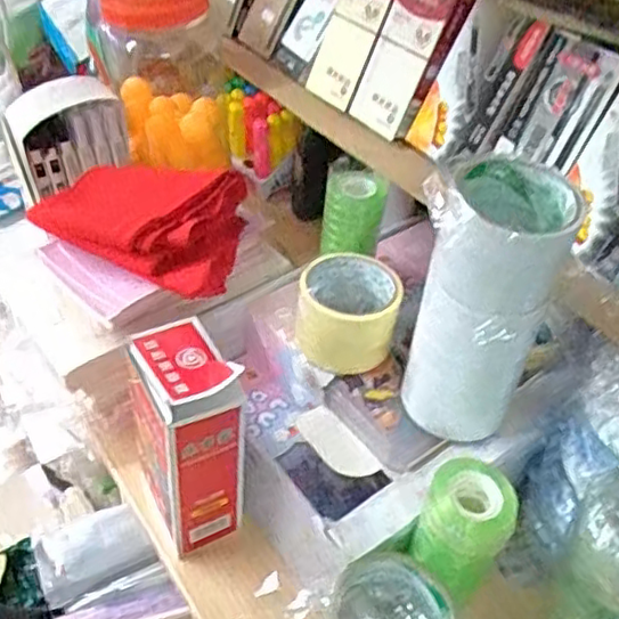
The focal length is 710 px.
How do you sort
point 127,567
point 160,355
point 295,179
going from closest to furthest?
point 160,355 → point 127,567 → point 295,179

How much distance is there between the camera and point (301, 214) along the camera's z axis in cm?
98.9

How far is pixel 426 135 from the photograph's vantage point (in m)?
0.700

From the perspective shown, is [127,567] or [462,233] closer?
[462,233]

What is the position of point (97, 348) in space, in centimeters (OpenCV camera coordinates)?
(-19.4, 3.5, 64.2)

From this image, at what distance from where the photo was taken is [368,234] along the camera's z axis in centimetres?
69.3

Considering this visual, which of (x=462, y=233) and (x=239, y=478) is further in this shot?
(x=239, y=478)

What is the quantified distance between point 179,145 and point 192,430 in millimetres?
461

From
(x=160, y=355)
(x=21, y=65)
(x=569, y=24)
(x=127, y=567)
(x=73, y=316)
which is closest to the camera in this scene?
(x=160, y=355)

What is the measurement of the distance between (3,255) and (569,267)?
1.896ft

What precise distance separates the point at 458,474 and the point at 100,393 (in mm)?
339

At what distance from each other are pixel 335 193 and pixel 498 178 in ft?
0.586

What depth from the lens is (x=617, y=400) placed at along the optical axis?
54.0 cm

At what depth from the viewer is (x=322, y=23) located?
2.608ft

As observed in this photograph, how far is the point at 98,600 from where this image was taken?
2.605ft

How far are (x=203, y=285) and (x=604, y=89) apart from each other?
38.0 cm

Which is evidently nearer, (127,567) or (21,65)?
(127,567)

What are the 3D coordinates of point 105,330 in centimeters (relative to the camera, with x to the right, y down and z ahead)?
(-18.8, 1.9, 64.6)

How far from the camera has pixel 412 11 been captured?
2.297 feet

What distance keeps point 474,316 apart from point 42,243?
433 mm

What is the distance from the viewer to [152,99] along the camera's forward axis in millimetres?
924

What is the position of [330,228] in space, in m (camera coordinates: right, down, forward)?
(0.019, -0.077, 0.673)

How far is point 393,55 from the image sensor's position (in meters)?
0.712
